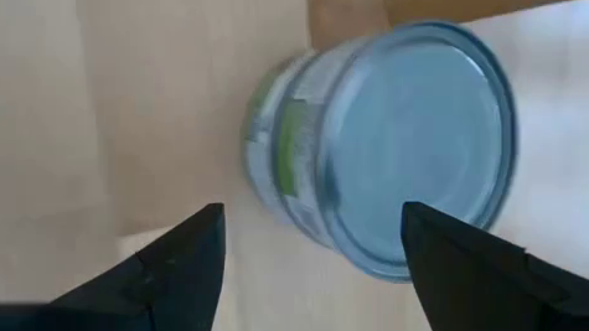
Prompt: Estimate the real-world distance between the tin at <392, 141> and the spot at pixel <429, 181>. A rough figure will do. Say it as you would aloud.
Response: one inch

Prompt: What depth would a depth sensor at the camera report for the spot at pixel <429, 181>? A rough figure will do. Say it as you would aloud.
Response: six inches

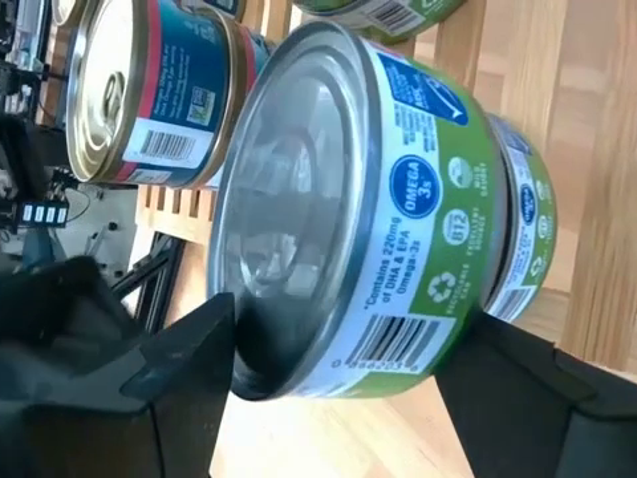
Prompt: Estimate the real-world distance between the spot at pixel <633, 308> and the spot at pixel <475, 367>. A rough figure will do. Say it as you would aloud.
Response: three inches

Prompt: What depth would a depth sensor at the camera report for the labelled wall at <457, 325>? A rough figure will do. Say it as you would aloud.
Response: three inches

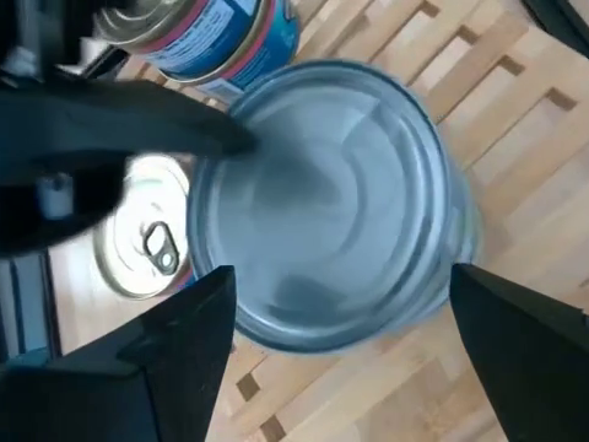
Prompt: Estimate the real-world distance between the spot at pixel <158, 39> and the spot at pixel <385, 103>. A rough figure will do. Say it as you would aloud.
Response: five inches

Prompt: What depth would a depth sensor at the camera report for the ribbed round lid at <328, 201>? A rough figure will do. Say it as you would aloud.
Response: five inches

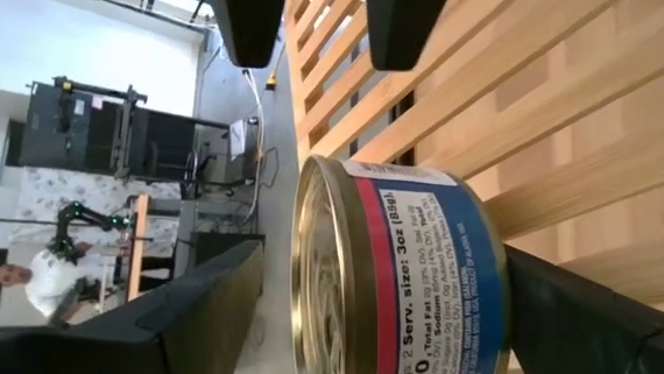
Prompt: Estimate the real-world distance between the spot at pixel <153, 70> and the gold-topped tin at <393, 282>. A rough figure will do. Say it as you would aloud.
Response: one hundred ninety-four inches

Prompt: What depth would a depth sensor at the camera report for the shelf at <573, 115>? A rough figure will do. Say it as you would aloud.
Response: four inches

